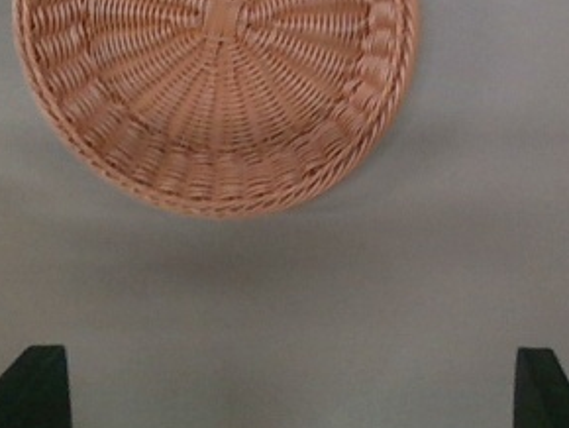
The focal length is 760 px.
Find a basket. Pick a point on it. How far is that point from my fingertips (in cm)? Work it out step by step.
Where the fingertips would meet: at (298, 360), depth ~ 16.3 cm
Basket: at (216, 6), depth ~ 58.6 cm
Forward = object depth - fingertip depth = 58.6 - 16.3 = 42.3 cm
Right of the fingertips ~ -9.4 cm
Down from the fingertips ~ -13.6 cm
Distance = sqrt(forward**2 + right**2 + down**2) = sqrt(42.3**2 + (-9.4)**2 + (-13.6)**2) = 45.4 cm
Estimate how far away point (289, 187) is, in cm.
57.9
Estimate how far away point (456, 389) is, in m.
0.671
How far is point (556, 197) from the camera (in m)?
0.631
